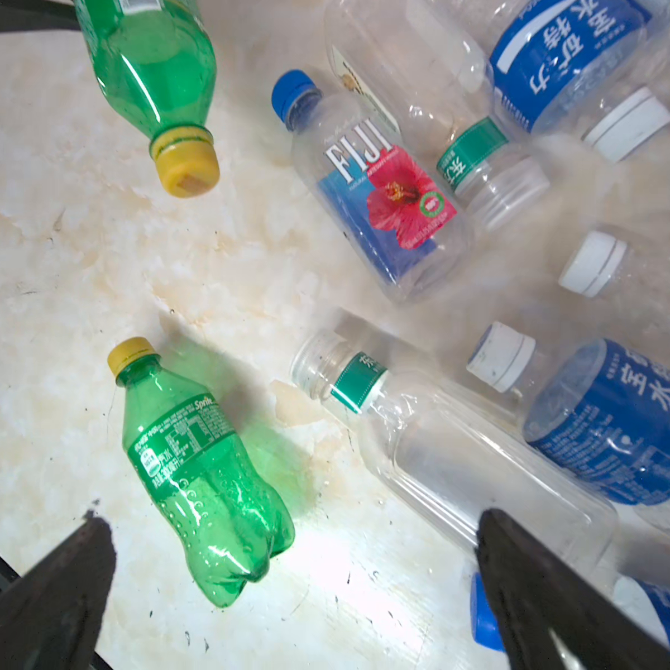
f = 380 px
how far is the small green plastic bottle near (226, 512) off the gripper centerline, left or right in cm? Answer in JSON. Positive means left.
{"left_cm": 3.6}
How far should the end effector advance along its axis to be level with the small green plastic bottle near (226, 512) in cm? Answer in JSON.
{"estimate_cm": 8.1}
